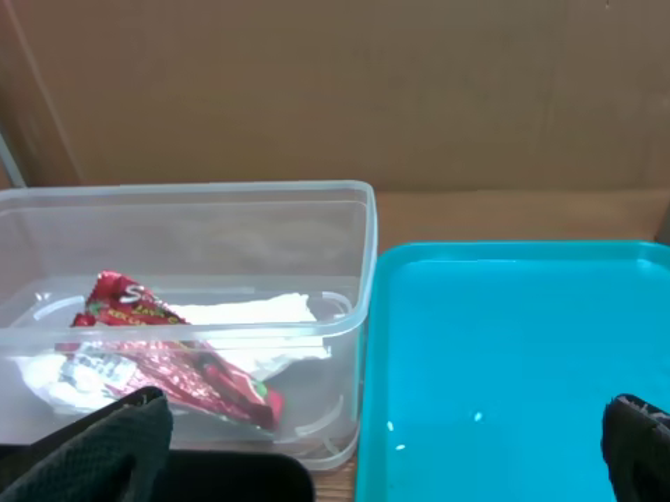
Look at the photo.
- Tell me how far the end effector's fingertips are from the crinkled red printed snack wrapper.
Options: 113 mm | 200 mm
- 200 mm
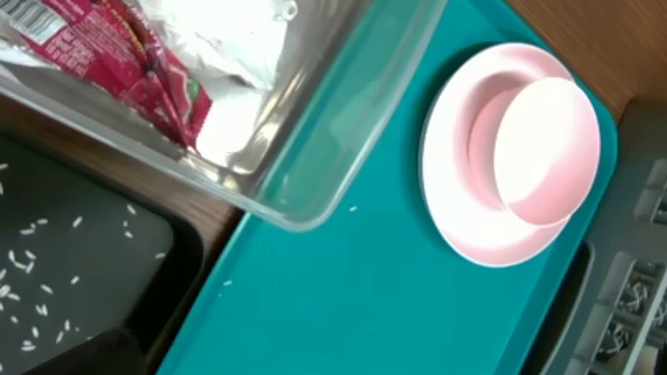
- Tell me how far the end effector's fingertips are from the crinkled red printed snack wrapper.
Options: 115 mm | 242 mm
- 242 mm
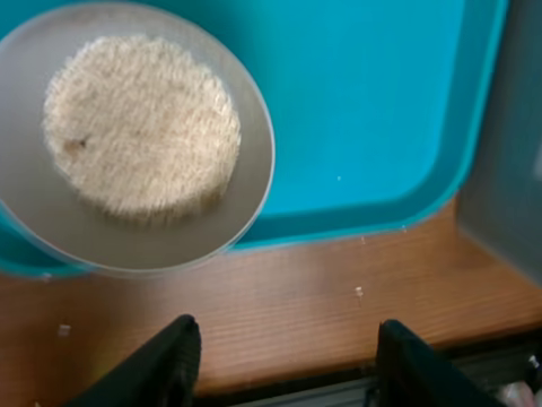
- Tell me how far the end effector's fingertips are from the grey-white bowl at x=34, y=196.
Options: 305 mm | 145 mm
- 145 mm
